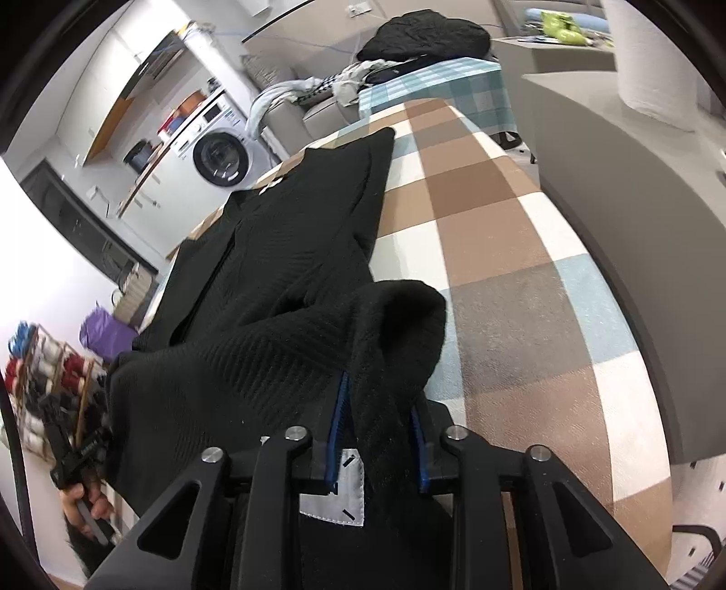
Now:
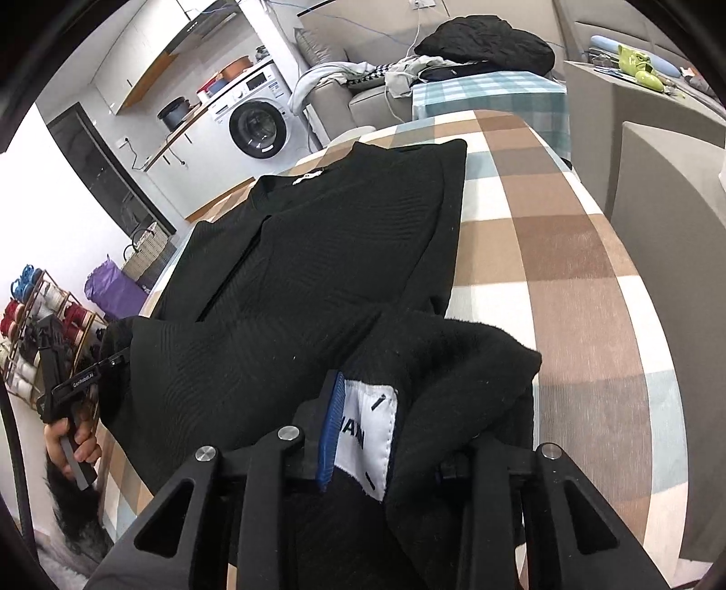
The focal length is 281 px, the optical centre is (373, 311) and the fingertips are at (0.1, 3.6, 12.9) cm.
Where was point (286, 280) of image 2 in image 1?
[259, 266]
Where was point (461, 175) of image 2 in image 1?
[388, 156]
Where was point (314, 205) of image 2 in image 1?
[277, 203]
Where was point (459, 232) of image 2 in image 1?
[383, 198]
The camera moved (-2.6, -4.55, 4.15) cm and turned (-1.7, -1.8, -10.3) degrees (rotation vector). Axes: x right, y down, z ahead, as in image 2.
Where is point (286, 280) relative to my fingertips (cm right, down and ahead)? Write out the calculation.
Same point in image 1: (259, 266)
Lens distortion: too large to triangulate
Depth ≈ 21.0 cm
Right of the camera ≈ -6.8 cm
Down from the camera ≈ -2.4 cm
From the fingertips = (right, down, depth) - fingertips = (-6.8, -2.4, 21.0) - (0.1, 3.6, 12.9) = (-6.9, -6.0, 8.1) cm
Would closing now pinch that exact spot? no
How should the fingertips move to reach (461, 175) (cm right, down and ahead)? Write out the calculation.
Same point in image 1: (388, 156)
Lens distortion: too large to triangulate
Depth ≈ 21.1 cm
Right of the camera ≈ 7.6 cm
Down from the camera ≈ -11.6 cm
From the fingertips = (right, down, depth) - fingertips = (7.6, -11.6, 21.1) - (0.1, 3.6, 12.9) = (7.5, -15.2, 8.2) cm
Would closing now pinch that exact spot? no
